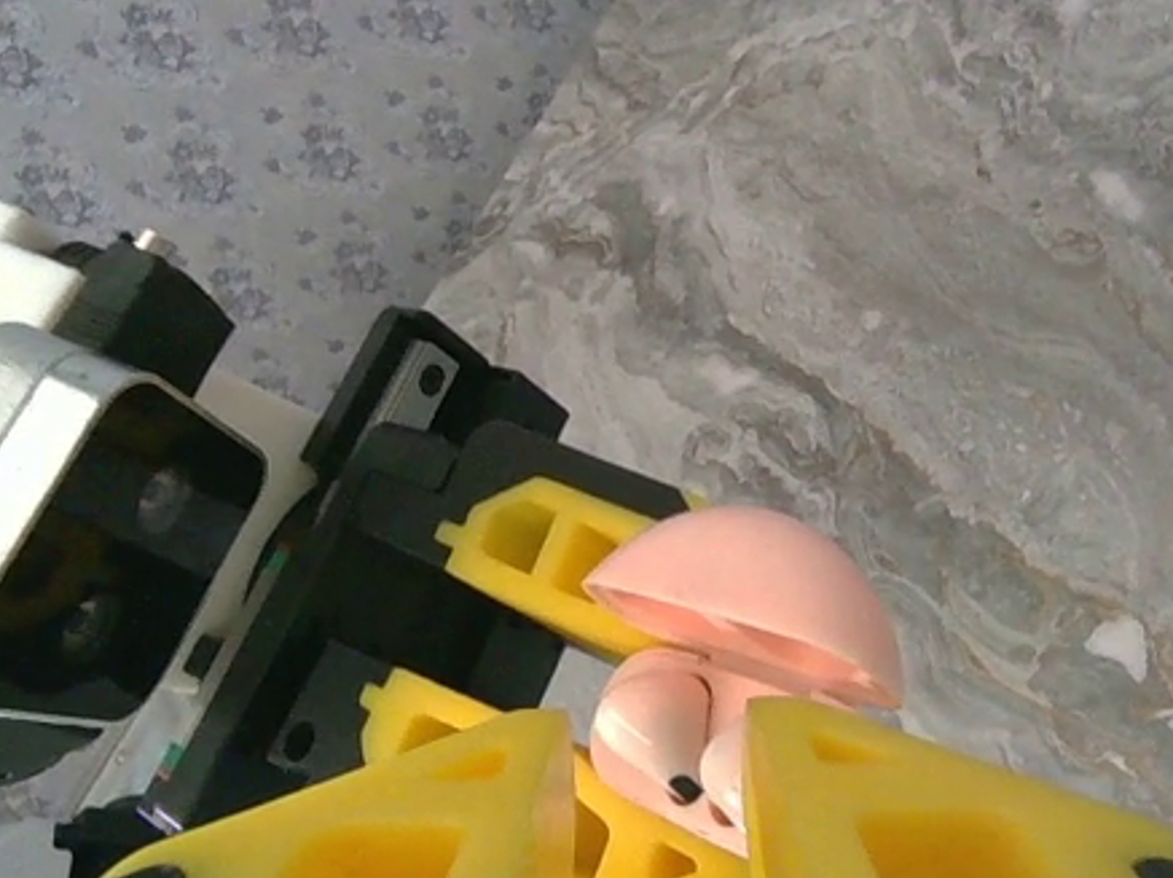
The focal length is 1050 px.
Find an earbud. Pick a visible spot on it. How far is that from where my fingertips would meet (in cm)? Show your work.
Where the fingertips would meet: pixel (660, 751), depth ≈ 9.4 cm
Earbud: pixel (653, 718), depth ≈ 13.6 cm
Ahead = object depth − fingertip depth = 13.6 − 9.4 = 4.2 cm
Right of the fingertips ≈ 0.0 cm
Down from the fingertips ≈ 1.2 cm
Straight-line distance = √(ahead² + right² + down²) = √(4.2² + 0.0² + 1.2²) = 4.4 cm
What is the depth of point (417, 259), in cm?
78.0
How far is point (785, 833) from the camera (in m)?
0.070
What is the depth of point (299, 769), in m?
0.162
